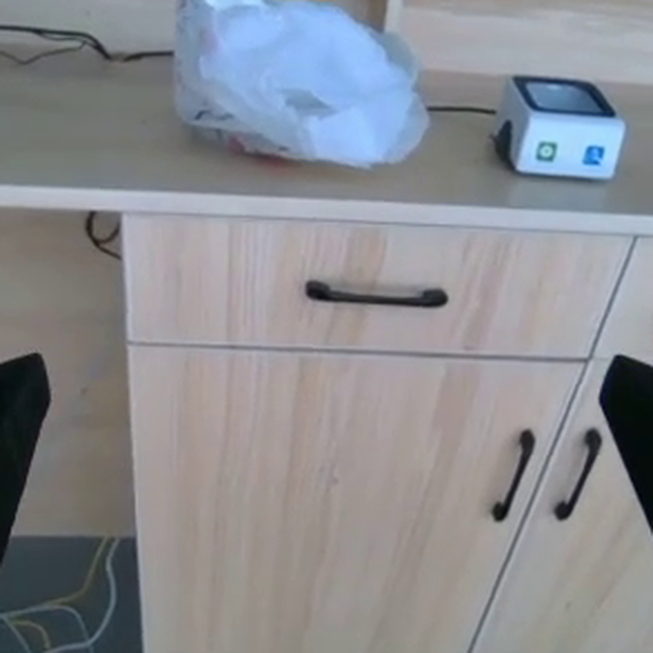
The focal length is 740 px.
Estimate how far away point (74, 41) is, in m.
0.95
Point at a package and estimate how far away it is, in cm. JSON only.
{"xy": [294, 83], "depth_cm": 55.4}
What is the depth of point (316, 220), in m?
0.62
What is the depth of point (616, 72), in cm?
103.5
